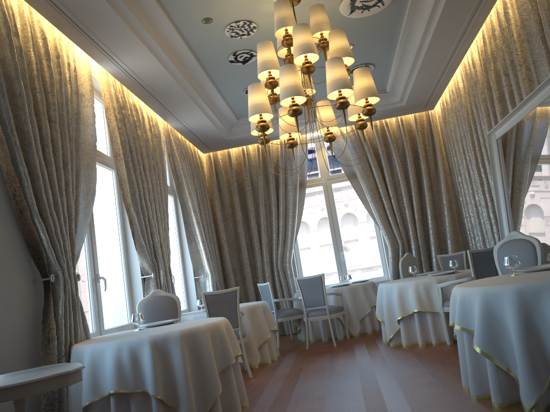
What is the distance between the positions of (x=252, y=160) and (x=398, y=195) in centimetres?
320

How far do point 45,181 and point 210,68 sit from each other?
135 inches

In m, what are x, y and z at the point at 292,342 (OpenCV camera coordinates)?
(0.31, 2.41, 8.38)

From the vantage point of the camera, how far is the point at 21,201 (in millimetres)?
4078

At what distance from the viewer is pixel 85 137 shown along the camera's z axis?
5521 millimetres

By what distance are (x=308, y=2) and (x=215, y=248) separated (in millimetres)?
5497

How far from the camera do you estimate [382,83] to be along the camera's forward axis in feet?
28.5

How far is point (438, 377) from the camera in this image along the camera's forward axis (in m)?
4.41

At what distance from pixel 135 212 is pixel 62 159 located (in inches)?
73.2

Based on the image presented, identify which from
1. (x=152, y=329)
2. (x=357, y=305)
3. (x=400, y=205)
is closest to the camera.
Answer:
(x=152, y=329)

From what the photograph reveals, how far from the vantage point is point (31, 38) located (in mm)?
4678

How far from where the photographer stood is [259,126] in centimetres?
483

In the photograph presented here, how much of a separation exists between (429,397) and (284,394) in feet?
4.86

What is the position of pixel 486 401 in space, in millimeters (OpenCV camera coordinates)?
(1561, 1442, 3517)

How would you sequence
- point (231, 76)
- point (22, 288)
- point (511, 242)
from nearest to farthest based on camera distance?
point (22, 288) < point (511, 242) < point (231, 76)

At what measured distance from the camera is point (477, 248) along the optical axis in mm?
8676

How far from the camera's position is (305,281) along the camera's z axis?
7.45 m

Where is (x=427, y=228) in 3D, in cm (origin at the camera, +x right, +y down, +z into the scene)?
(312, 46, 974)

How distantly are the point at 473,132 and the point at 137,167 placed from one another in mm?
5344

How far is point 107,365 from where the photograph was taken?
384 cm

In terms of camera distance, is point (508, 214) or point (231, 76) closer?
point (508, 214)

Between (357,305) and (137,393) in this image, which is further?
(357,305)

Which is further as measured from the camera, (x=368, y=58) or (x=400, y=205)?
(x=400, y=205)
